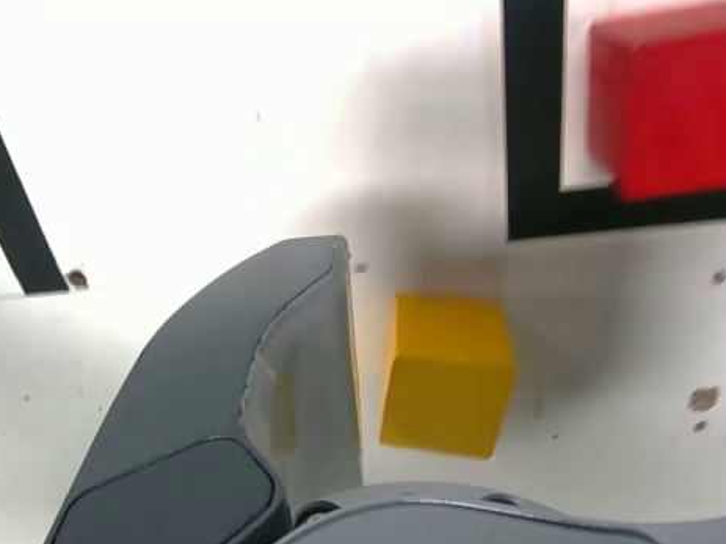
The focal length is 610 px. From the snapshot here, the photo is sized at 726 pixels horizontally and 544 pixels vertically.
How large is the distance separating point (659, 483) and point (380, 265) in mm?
161

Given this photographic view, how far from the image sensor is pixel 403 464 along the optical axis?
0.889 feet

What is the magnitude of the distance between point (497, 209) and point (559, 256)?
0.029m

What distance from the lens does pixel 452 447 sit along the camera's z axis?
20.9 centimetres

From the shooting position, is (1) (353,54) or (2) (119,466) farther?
(1) (353,54)

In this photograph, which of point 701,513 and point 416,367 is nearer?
point 416,367

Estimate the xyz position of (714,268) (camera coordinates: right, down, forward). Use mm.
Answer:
(123, -1, 218)

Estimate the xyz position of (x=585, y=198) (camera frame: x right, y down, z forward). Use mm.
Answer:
(74, -25, 208)

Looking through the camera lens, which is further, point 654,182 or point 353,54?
point 353,54

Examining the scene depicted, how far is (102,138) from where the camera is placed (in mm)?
208

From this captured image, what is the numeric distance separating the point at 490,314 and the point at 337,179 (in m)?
0.073

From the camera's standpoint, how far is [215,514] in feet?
0.214

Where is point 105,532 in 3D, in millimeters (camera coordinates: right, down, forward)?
(-28, 29, 65)

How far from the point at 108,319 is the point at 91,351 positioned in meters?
0.020

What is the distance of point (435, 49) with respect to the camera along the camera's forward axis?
189 mm

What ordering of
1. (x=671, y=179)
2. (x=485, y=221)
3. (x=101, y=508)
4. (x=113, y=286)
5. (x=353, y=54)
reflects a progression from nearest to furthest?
(x=101, y=508) < (x=671, y=179) < (x=353, y=54) < (x=485, y=221) < (x=113, y=286)

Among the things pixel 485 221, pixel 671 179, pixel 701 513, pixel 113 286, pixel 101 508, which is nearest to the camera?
pixel 101 508

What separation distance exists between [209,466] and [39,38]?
0.584 feet

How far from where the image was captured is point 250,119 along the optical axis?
0.202m

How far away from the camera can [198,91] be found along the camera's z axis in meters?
0.199

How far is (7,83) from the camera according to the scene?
201 mm

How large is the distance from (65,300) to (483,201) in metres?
0.167

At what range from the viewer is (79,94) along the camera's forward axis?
201 millimetres
